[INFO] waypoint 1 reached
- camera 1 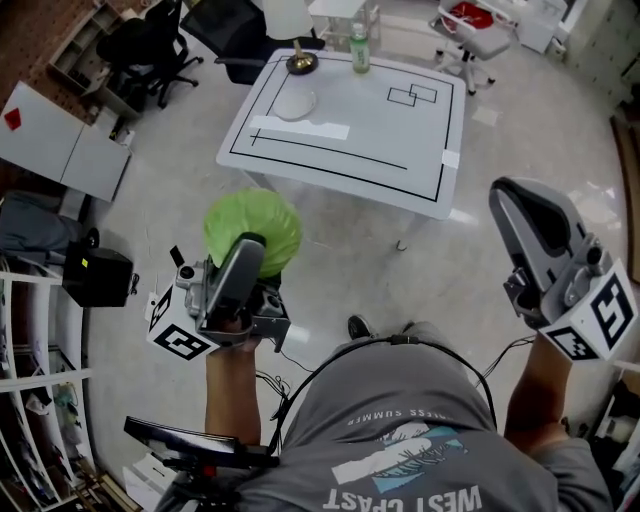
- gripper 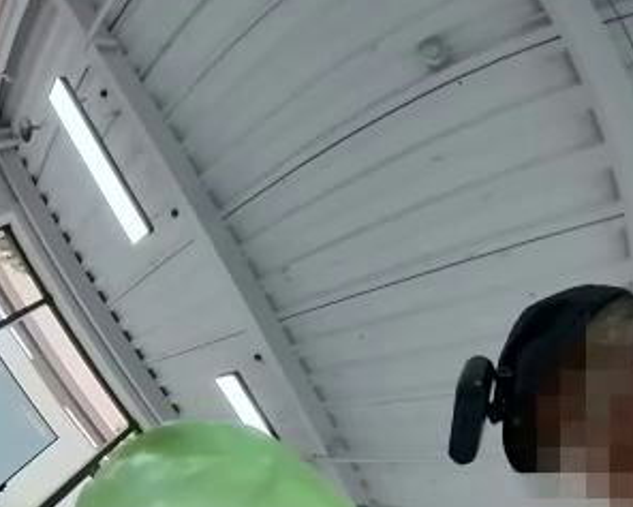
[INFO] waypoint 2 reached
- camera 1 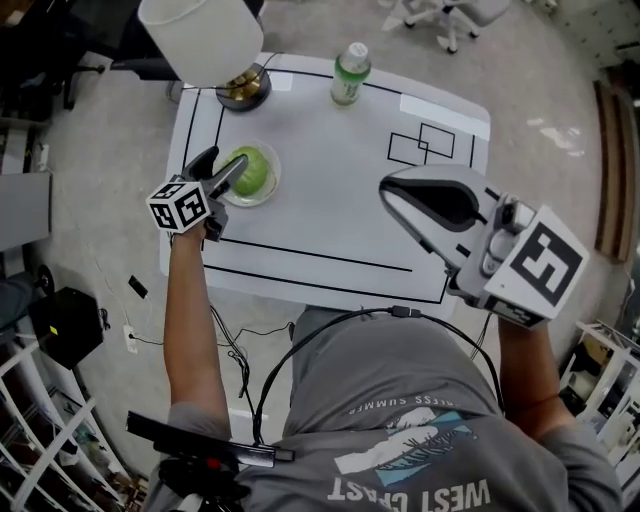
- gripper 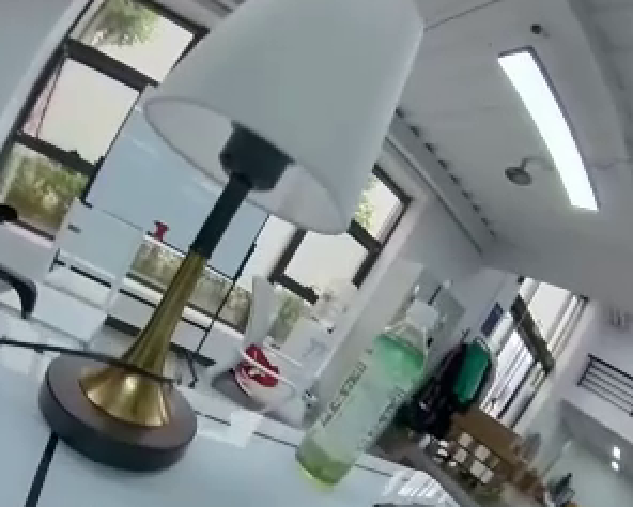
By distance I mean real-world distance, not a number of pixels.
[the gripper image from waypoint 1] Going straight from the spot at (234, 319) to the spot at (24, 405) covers 5.8 feet.
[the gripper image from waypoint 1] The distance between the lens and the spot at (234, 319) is 7.0 feet.
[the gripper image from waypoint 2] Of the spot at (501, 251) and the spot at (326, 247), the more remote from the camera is the spot at (501, 251).
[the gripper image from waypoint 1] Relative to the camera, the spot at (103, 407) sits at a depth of 8.4 feet.
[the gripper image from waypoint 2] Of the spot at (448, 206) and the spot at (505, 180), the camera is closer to the spot at (505, 180).
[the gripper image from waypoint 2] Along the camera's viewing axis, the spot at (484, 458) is 9.7 feet out.
